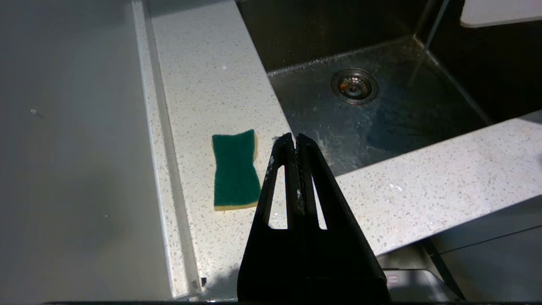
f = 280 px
Would pushing the round drain toward the green sponge send it rightward in this image? no
To approach the round drain, should a gripper at the image's centre head left or right in the picture? right
Suppose the photo is turned upside down. Does the green sponge end up nearer the top than the round drain? yes
